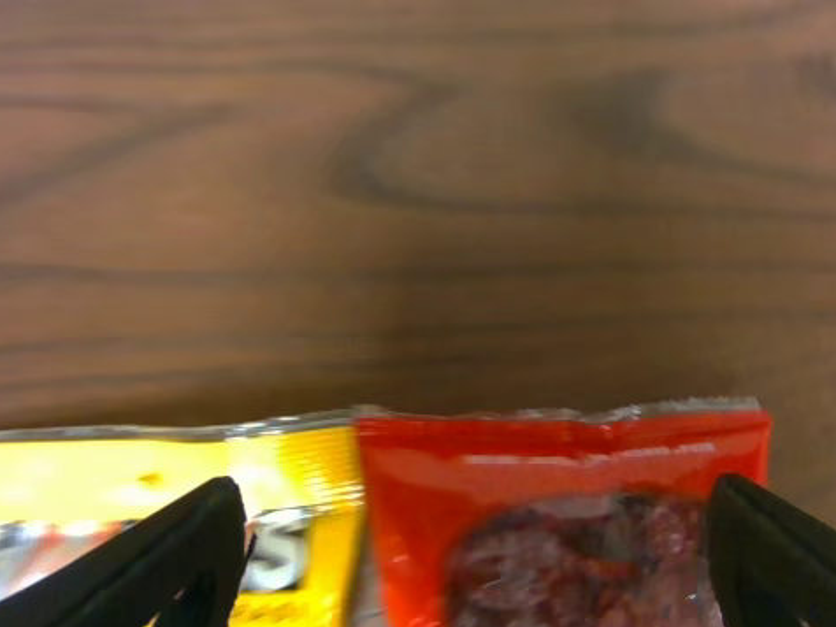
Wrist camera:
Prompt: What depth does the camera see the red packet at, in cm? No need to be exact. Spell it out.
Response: fourteen centimetres

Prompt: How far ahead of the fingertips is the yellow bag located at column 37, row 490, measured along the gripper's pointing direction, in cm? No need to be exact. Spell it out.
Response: four centimetres

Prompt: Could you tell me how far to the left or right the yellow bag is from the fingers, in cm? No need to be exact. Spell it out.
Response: left: eleven centimetres

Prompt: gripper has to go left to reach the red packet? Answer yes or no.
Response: no

